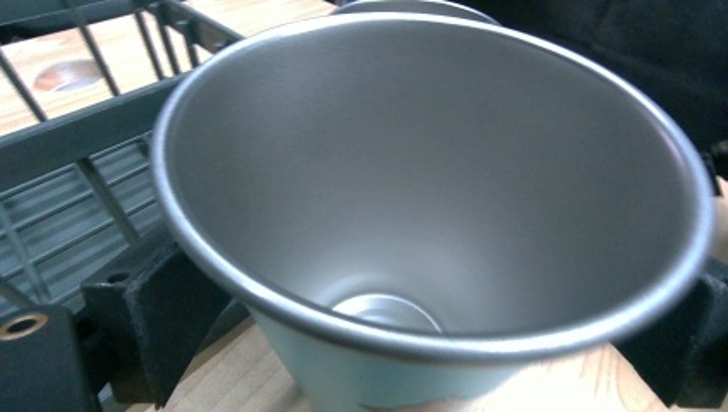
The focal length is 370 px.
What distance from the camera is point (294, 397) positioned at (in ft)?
0.443

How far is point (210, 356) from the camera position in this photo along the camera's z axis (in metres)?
0.144

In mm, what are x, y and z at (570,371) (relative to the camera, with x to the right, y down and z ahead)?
(81, 65, 145)

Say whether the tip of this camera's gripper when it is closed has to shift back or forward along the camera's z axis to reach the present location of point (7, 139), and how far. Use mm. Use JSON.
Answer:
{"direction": "back", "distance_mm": 46}

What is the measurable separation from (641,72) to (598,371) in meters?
1.142

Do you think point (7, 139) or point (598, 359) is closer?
point (7, 139)

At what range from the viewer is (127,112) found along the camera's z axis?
0.258ft

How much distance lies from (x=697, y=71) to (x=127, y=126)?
1.237 meters

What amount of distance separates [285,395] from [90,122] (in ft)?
0.356

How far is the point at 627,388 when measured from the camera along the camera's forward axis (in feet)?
0.462

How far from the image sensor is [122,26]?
1.131 ft

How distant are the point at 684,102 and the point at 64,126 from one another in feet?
4.149

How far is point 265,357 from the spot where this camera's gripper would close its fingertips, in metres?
0.077

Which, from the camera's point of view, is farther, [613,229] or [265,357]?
[265,357]

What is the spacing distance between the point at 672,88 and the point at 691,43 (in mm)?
107

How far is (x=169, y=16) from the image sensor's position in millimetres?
119

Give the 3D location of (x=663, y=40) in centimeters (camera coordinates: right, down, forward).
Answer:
(74.9, -41.6, 92.5)

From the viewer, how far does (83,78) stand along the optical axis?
0.295 meters

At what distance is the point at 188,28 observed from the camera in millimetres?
112

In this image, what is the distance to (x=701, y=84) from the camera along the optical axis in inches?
35.92

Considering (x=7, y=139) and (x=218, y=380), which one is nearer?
(x=7, y=139)

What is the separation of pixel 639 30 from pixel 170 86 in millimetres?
1226

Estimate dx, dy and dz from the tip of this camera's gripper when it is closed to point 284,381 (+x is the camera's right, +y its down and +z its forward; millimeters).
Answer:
(-39, 58, 25)

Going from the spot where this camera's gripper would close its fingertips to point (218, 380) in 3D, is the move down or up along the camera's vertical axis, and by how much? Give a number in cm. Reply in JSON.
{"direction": "down", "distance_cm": 5.7}

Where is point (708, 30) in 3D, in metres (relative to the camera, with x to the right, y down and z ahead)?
(0.800, -0.411, 0.864)
